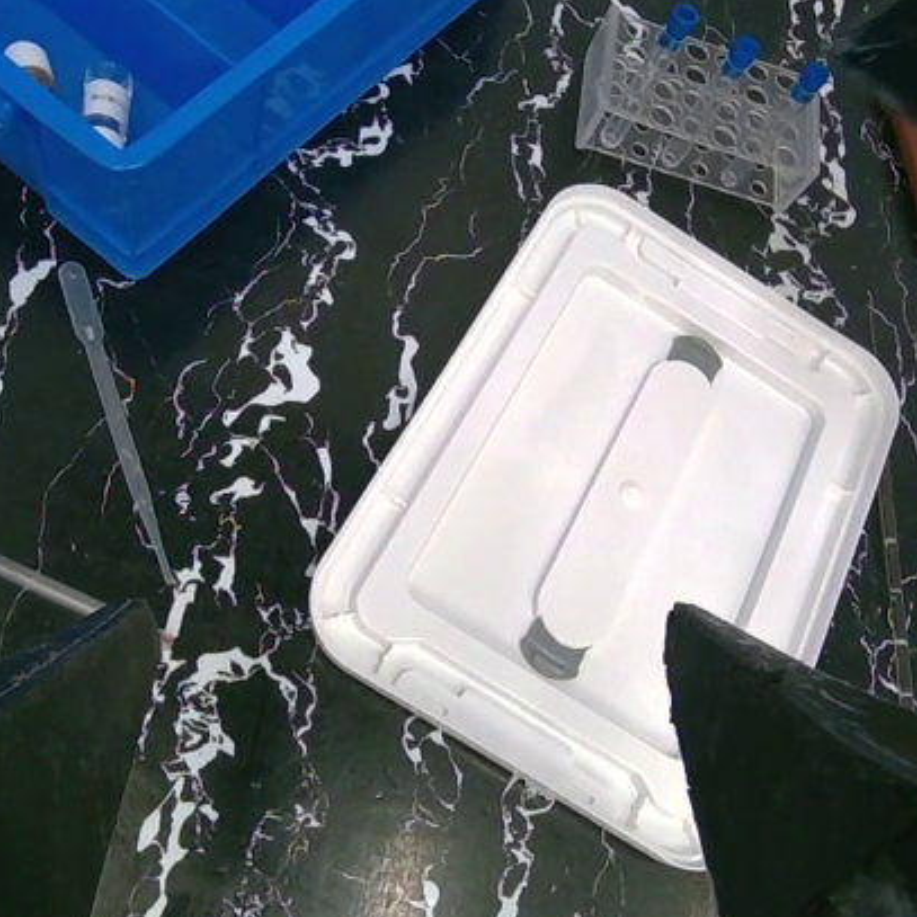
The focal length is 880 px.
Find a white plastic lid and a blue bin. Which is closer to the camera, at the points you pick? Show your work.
White plastic lid: pixel (645, 433), depth ≈ 44.0 cm
Blue bin: pixel (285, 77), depth ≈ 38.4 cm
Compare the depths: 38.4 < 44.0
Closer: blue bin
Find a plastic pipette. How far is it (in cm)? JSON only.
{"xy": [75, 280], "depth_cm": 39.4}
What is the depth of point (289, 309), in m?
0.422
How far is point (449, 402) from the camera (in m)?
0.410
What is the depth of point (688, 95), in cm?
48.5
